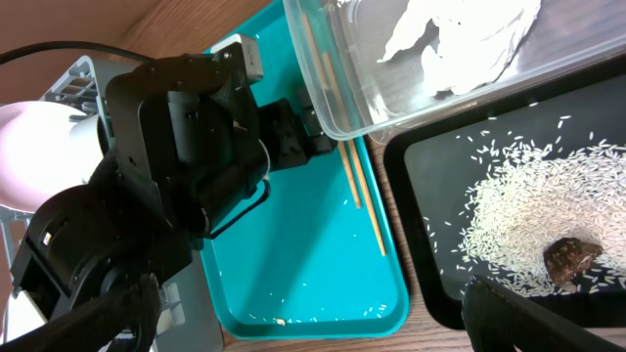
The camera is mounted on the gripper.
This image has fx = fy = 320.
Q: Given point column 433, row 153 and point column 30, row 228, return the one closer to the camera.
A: Point column 30, row 228.
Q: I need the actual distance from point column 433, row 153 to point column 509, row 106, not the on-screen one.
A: 7.6 centimetres.
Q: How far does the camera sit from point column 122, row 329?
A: 7.8 centimetres.
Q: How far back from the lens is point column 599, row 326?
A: 25.5 centimetres.
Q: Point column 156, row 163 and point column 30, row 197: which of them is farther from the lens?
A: Point column 30, row 197.
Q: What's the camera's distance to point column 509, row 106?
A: 28.1 centimetres.
